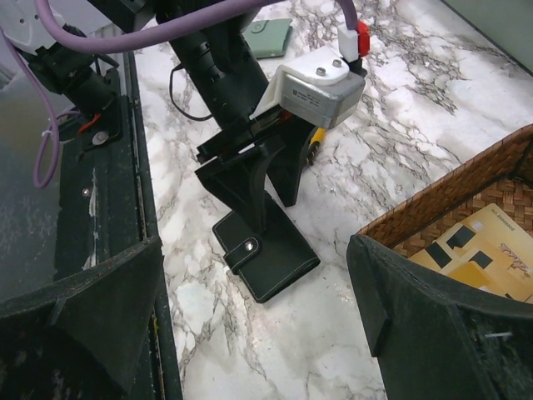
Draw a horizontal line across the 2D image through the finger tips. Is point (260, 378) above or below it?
Below.
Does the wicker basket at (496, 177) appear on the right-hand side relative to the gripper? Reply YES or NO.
YES.
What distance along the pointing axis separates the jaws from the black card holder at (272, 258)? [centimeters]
8.6
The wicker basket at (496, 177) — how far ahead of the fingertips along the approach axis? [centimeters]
13.2
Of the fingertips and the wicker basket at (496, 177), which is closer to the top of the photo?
The wicker basket at (496, 177).
